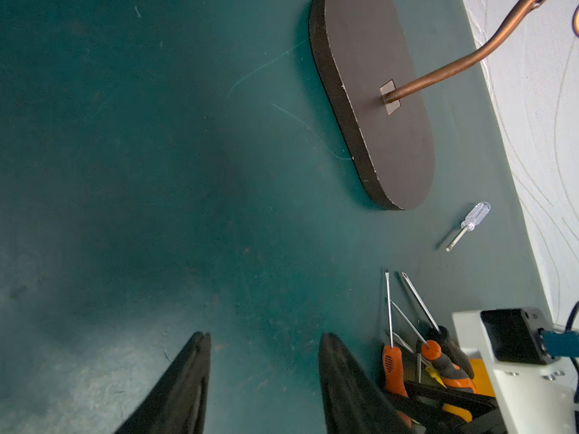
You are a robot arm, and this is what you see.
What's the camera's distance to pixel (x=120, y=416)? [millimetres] 121 mm
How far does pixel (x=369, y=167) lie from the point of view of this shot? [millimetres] 227 mm
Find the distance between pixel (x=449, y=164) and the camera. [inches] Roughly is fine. 14 in
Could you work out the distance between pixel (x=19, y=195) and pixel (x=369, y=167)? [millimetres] 234 mm
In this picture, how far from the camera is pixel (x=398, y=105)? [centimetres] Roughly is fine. 25 cm
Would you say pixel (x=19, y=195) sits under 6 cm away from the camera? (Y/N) N
